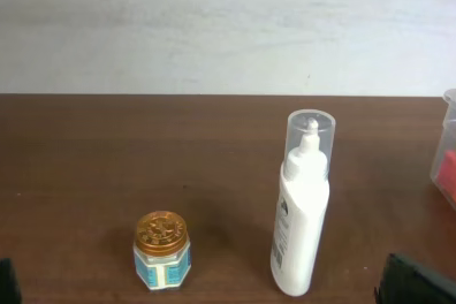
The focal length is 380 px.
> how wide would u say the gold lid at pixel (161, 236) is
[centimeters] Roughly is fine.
Approximately 4 centimeters
